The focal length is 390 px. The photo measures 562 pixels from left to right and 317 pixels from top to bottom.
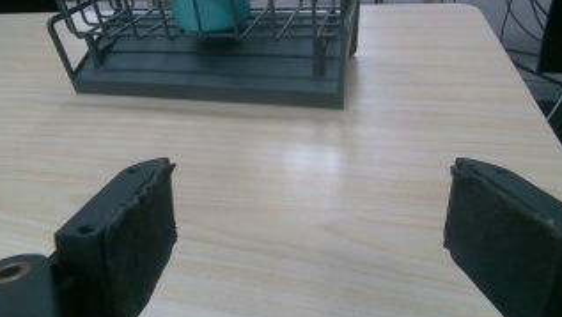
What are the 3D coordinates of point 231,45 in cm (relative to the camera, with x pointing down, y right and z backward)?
(-9.2, -4.0, -31.0)

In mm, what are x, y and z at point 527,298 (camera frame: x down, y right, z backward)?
(26, 46, -73)

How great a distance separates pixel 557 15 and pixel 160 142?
4.368 ft

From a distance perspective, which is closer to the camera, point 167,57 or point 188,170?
point 188,170

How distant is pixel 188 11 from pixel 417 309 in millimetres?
237

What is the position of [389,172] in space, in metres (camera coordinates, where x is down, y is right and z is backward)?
(0.008, 0.061, -0.217)

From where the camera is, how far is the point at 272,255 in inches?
7.04

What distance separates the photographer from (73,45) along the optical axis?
425 millimetres

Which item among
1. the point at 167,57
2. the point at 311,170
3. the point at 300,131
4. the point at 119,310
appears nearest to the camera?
the point at 119,310

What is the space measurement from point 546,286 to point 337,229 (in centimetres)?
12.2

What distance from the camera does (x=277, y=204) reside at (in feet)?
0.671

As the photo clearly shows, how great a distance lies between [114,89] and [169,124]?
0.077 m

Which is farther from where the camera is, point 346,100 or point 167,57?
point 167,57

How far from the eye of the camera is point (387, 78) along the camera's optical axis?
30.3cm

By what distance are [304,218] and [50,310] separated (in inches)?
5.92

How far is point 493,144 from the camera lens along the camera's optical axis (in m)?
0.230

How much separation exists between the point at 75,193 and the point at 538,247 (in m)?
0.229

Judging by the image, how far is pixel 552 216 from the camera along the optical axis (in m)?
0.069

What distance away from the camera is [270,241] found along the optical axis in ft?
0.607

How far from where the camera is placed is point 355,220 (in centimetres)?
19.2

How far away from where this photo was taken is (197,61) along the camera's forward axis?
1.003 feet

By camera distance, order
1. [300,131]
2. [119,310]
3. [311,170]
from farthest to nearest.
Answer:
[300,131], [311,170], [119,310]

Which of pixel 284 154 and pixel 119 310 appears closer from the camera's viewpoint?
pixel 119 310
